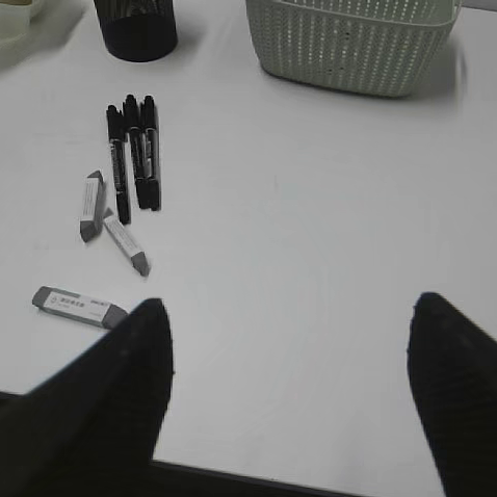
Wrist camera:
Question: Is the pens at <136, 155> on the gripper's right or left side?
Answer: left

Question: Please estimate how far the pens at <136, 155> lies ahead of the gripper tips along its pointing axis. Roughly is fine.
Answer: 13 inches

